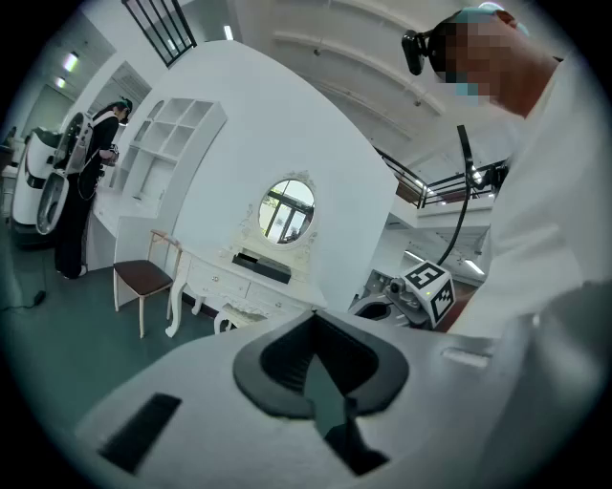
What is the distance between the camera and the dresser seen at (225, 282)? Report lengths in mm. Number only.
793
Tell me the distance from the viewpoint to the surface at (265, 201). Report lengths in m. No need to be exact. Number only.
1.21
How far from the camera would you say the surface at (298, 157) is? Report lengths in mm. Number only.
1201
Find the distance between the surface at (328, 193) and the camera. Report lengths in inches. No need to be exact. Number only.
50
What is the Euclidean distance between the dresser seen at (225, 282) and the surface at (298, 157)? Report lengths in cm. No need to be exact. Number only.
119
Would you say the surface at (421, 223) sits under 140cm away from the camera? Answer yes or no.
No.
